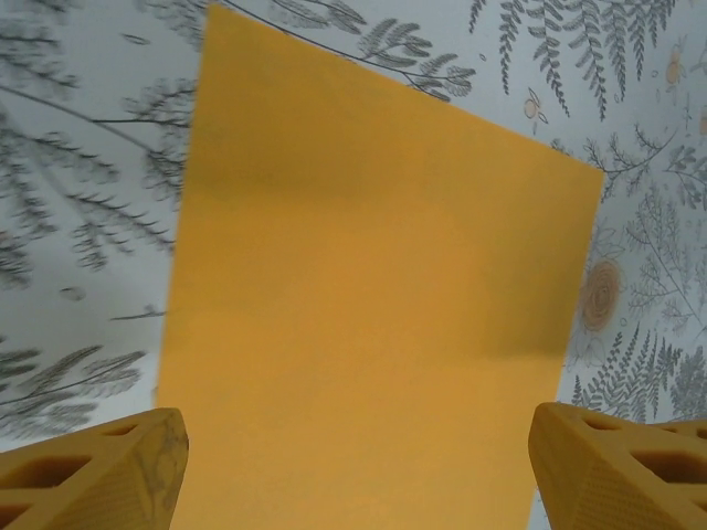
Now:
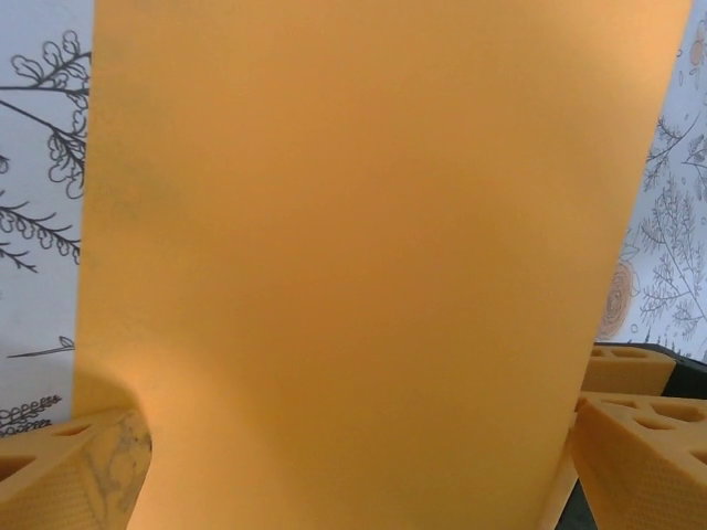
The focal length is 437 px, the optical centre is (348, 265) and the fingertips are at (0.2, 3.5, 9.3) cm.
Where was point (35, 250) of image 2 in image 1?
[132, 239]
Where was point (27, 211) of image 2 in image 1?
[128, 210]
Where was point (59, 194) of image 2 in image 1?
[148, 198]
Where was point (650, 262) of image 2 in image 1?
[636, 261]
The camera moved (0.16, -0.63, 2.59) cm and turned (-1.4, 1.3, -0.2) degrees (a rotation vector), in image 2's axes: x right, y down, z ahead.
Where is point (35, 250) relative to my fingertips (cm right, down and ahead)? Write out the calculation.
Same point in image 1: (132, 239)
Lens distortion: small
Corrected for the turn = (132, 239) rotated by (1.4, -1.3, 0.2) degrees = (119, 227)
Shift in x = 119 − 35 = 84 px
Pixels from centre = 119 − 348 = -229 px
Depth = (focal length × move right − pixels from centre × move ahead) / shift = (437 × 0.16 − (-229) × 2.59) / 84 = (69.92 − (-593.11)) / 84 = 663.03 / 84 = 7.9 cm
Right of the camera = (x − centre x) × depth / focal length = (35 − 348) × 7.9 / 437 = -5.7 cm
Down from the camera = (y − centre y) × depth / focal length = (250 − 265) × 7.9 / 437 = -0.3 cm
Offset = (right, down, depth) − fingertips = (-5.7, -0.3, 7.9) − (0.2, 3.5, 9.3) = (-5.9, -3.8, -1.4) cm
Between the fingers? no
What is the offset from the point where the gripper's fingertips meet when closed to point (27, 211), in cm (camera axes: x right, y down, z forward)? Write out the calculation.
Same point in image 1: (128, 210)
Lens distortion: small
Corrected for the turn = (128, 210) rotated by (1.4, -1.3, 0.2) degrees = (115, 198)
Shift in x = 115 − 27 = 88 px
Pixels from centre = 115 − 348 = -233 px
Depth = (focal length × move right − pixels from centre × move ahead) / shift = (437 × 0.16 − (-233) × 2.59) / 88 = (69.92 − (-603.47)) / 88 = 673.39 / 88 = 7.7 cm
Right of the camera = (x − centre x) × depth / focal length = (27 − 348) × 7.7 / 437 = -5.7 cm
Down from the camera = (y − centre y) × depth / focal length = (211 − 265) × 7.7 / 437 = -1.0 cm
Offset = (right, down, depth) − fingertips = (-5.7, -1.0, 7.7) − (0.2, 3.5, 9.3) = (-5.9, -4.5, -1.6) cm
Between the fingers? no
